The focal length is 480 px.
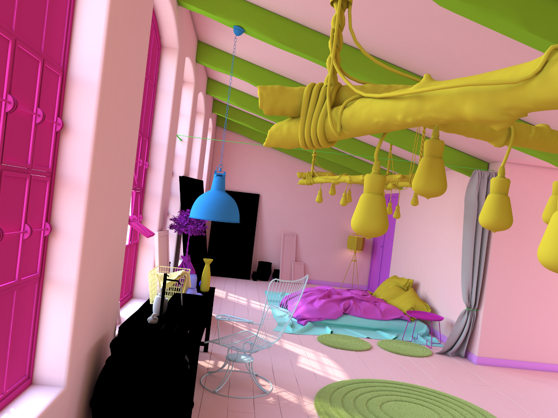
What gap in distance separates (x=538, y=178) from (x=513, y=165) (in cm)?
42

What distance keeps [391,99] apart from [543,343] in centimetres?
715

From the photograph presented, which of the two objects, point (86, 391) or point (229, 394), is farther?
point (229, 394)

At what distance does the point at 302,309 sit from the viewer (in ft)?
27.1

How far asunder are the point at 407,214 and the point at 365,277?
3.01 metres

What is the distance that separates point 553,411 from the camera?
5377mm

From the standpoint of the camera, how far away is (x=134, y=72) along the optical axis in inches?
139

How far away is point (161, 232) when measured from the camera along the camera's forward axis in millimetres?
5366

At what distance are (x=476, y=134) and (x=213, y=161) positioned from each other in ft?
37.1

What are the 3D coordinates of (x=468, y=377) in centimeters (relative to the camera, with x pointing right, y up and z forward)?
(246, -212, 627)

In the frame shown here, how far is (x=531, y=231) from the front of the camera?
695 centimetres

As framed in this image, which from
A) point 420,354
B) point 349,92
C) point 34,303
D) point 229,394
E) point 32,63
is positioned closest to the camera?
point 349,92

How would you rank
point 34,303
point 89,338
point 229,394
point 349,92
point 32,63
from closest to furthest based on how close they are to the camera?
point 349,92
point 32,63
point 34,303
point 89,338
point 229,394

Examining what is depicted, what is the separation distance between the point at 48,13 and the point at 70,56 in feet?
1.06

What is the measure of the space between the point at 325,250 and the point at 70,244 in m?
10.3

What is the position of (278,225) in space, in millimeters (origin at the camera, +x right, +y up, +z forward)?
(-22, -291, 12716)

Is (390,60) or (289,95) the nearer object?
(289,95)

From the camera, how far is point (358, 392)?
5.11 m

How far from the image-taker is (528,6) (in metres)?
3.03

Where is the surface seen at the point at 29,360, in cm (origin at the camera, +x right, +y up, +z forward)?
(-142, -83, 276)

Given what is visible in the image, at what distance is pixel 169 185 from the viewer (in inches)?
228

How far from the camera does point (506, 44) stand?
12.5ft

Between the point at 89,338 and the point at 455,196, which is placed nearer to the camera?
the point at 89,338
